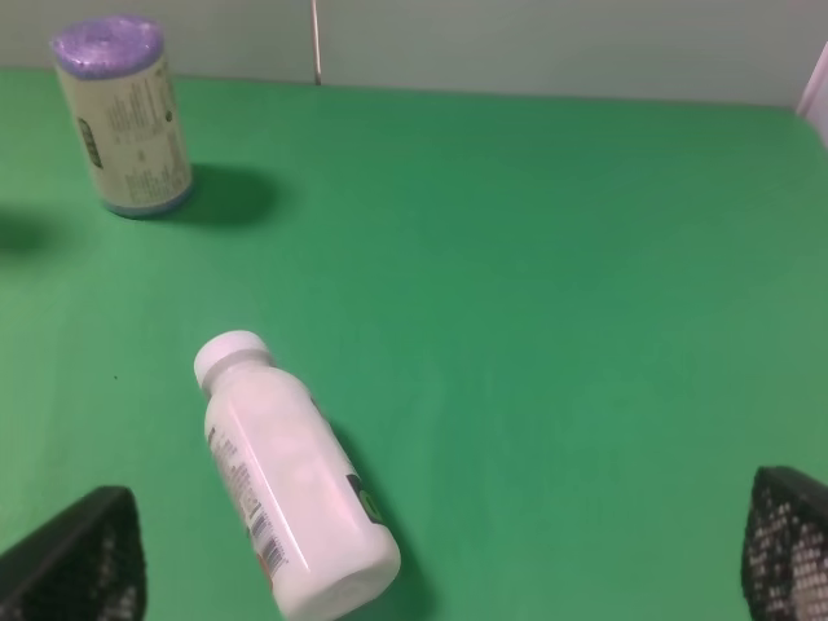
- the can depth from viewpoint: 17.8 inches
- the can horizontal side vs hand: left
